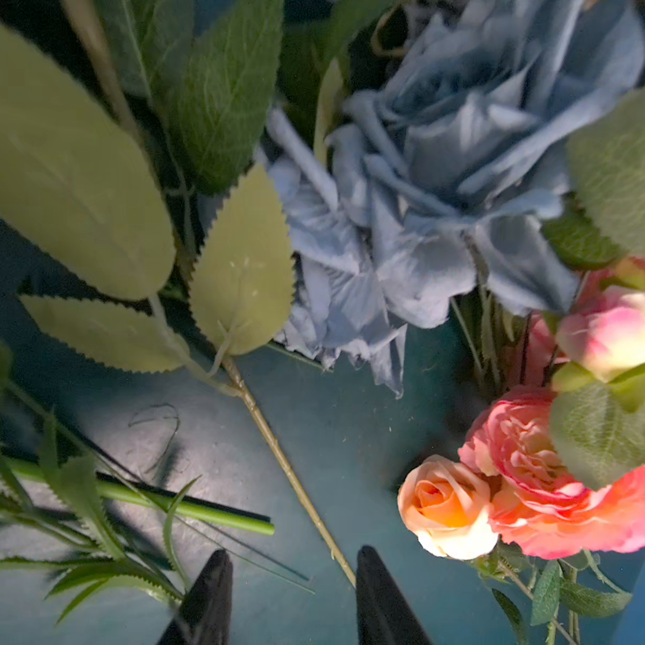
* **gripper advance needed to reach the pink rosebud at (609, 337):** 0.030 meters
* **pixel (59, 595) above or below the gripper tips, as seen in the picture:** below
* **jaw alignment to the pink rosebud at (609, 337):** right: 0.090 meters, up: 0.044 meters
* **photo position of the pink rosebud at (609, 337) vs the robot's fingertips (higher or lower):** higher
